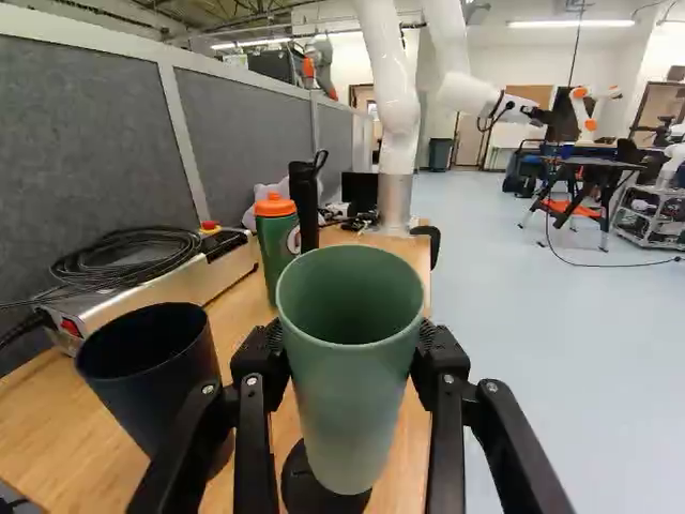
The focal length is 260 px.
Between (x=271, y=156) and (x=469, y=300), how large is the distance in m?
1.52

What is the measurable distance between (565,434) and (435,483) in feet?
4.32

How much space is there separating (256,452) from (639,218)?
4123 mm

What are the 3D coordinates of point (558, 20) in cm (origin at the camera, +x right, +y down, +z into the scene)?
(425.1, -508.9, 509.5)

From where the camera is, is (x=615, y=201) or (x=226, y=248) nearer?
(x=226, y=248)

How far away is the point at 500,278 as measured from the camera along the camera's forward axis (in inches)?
80.65

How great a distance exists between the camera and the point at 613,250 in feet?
8.41

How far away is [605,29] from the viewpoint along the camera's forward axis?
5.03m

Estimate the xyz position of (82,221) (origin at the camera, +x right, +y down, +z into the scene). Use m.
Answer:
(-0.501, -0.083, 0.461)

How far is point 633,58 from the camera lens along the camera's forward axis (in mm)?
4892

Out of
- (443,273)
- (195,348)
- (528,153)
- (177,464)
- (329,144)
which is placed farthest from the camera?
(528,153)

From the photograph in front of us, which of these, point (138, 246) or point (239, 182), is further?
point (239, 182)

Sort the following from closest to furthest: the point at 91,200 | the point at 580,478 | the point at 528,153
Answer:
1. the point at 91,200
2. the point at 580,478
3. the point at 528,153

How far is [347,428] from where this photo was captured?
12.9 centimetres

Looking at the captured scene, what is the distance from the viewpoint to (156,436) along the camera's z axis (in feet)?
0.64

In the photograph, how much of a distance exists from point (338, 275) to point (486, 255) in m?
2.61

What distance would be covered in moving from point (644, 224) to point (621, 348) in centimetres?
222.8

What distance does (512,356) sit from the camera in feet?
4.33

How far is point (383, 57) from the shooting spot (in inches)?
27.26

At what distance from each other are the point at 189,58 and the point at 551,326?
80.59 inches

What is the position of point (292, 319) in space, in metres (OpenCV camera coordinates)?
(-0.034, 0.030, 0.145)

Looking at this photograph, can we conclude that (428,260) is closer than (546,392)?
Yes

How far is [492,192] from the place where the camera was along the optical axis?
510.4 cm
